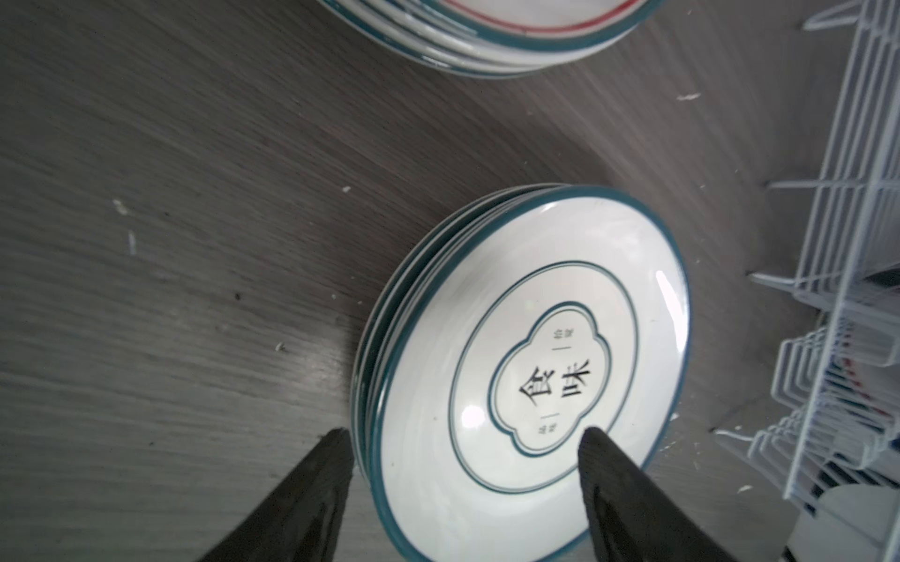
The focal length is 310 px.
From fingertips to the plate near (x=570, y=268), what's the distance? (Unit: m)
About 0.081 m from the plate near (x=570, y=268).
